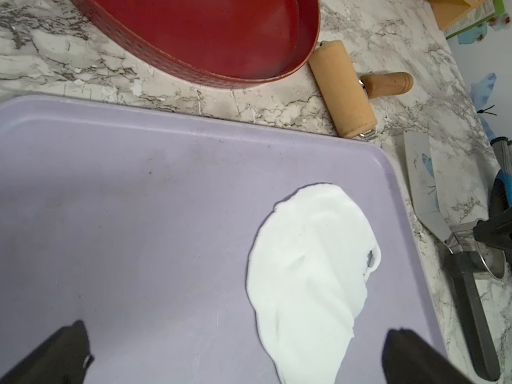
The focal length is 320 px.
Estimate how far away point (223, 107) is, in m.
0.276
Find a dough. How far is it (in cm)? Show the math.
Location: (312, 290)
Edges: (276, 369), (339, 186)
Span in the image = √((339 − 276)² + (369 − 186)²) = 194 px
Actual span ≈ 16.3 cm
Distance = focal length × actual span ÷ span in the image = 320 × 16.3 ÷ 194 = 26.9 cm
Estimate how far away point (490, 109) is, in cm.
66.8
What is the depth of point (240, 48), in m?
0.305
